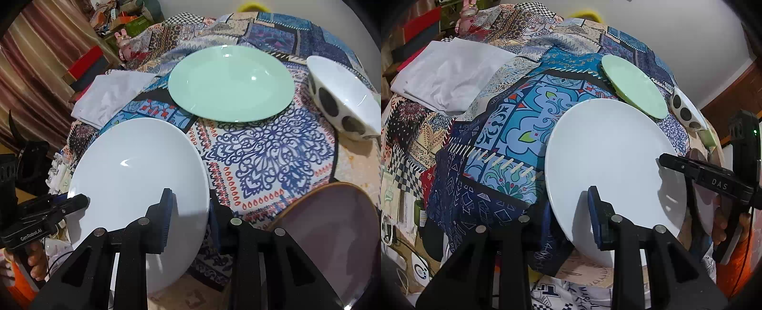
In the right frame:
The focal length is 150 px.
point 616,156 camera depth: 16cm.
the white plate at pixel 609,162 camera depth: 15cm.
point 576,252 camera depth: 12cm.
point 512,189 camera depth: 12cm.
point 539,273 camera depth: 13cm.
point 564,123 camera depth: 13cm.
